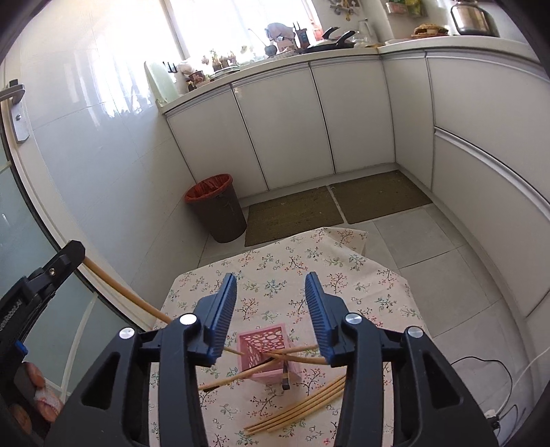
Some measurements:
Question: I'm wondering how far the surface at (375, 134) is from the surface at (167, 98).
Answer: 119.5 centimetres

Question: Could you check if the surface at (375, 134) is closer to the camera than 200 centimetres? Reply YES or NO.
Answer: YES

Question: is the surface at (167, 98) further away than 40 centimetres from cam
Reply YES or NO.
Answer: YES

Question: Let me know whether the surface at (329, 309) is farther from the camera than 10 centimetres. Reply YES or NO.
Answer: NO

